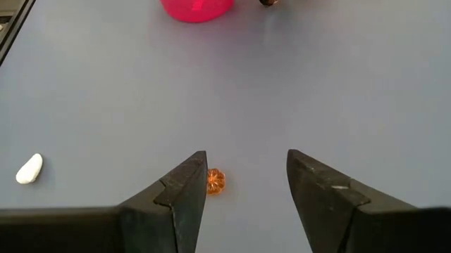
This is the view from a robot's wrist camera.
The along-axis distance from the fingertips to the orange bead works out to 7.4 cm.
To point right at the orange bead, I need to shift 1.8 cm to the left and 5.9 cm down.
